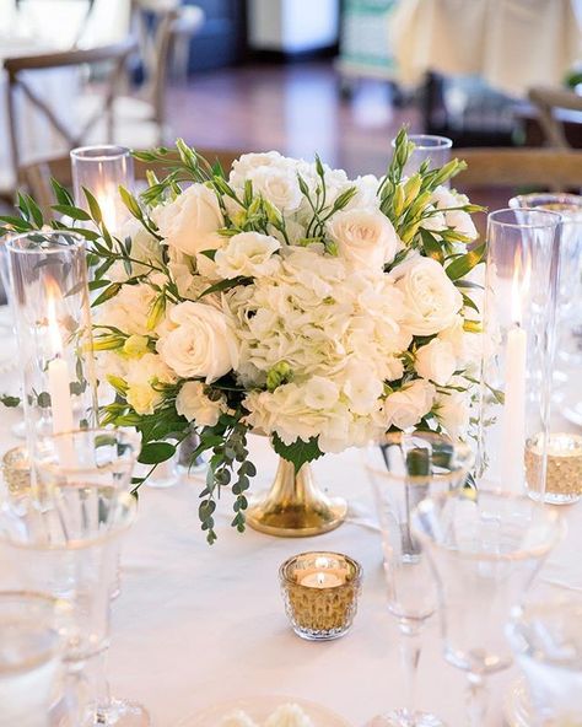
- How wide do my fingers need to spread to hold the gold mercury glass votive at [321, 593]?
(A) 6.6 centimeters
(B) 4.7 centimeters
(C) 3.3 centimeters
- A
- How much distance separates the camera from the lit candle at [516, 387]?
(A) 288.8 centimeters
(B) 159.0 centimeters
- B
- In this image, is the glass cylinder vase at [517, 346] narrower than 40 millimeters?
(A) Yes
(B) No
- B
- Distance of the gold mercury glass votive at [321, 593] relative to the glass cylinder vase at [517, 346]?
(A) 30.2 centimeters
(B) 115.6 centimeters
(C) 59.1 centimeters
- A
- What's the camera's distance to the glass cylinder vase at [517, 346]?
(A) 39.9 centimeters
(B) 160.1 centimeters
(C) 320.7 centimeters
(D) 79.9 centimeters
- B
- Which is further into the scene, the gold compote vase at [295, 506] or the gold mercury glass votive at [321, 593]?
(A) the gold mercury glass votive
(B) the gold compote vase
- B
